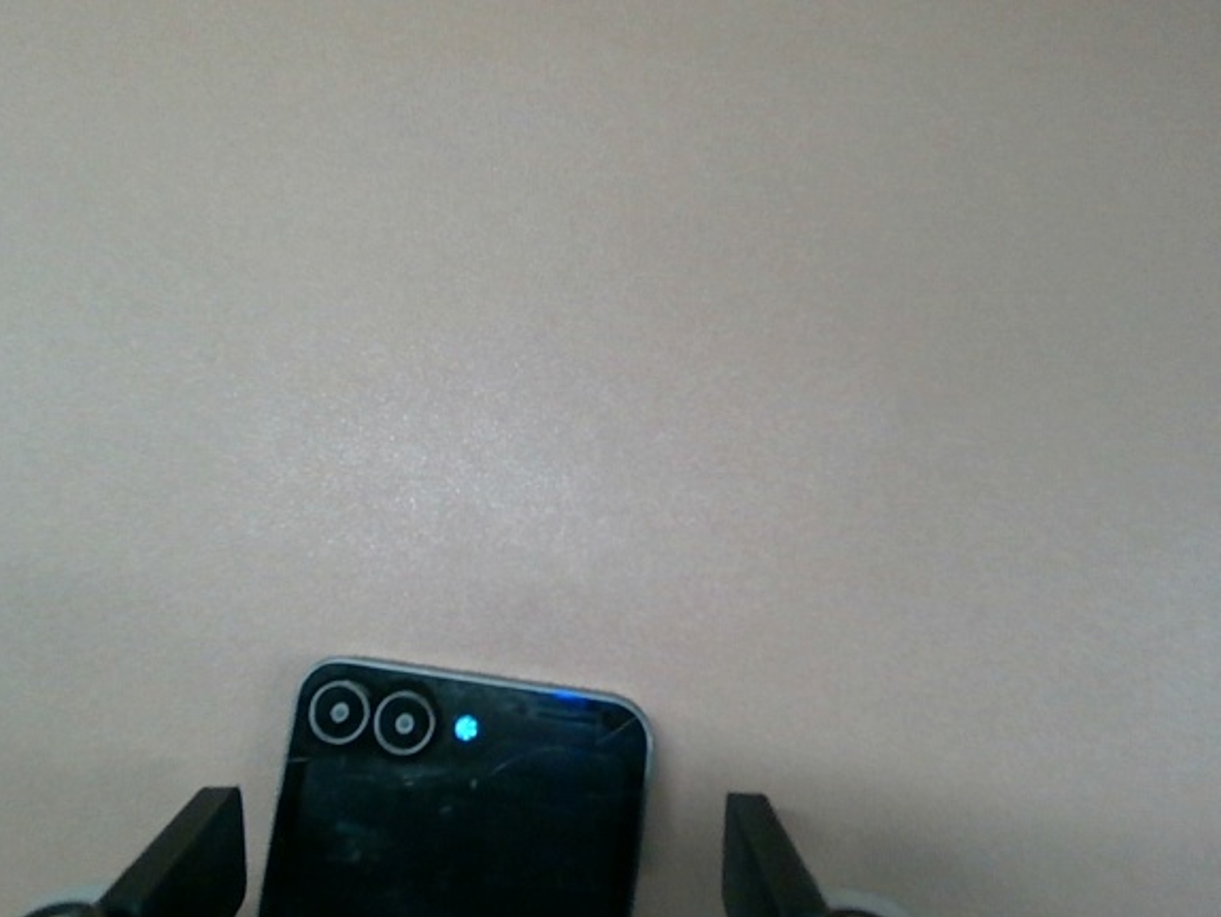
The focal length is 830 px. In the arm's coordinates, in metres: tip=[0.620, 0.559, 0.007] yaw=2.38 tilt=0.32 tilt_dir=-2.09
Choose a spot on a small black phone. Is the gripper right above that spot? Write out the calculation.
Small black phone: at (447, 864)
Going straight down, the gripper lands at: (492, 812)
Error right in the picture ≈ -0.009 m
Error up in the picture ≈ -0.010 m
Picture right, in the arm's axes = (cos(yaw), sin(yaw)) = (cos(2.38), sin(2.38)) = (-0.724, 0.690)
Picture up, in the arm's axes = (-sin(yaw), cos(yaw)) = (-0.690, -0.724)
Move = error right × picture right + error up × picture up = -0.009 × (-0.724, 0.690) + (-0.010) × (-0.690, -0.724) = (0.013, 0.001) m
Target = tip + move = (0.620, 0.559) + (0.013, 0.001) = (0.633, 0.560) m
Length of the move = √(0.013² + 0.001²) = 0.013 m
Lined up (within 0.02 m)? 0.013 < 0.02, so yes
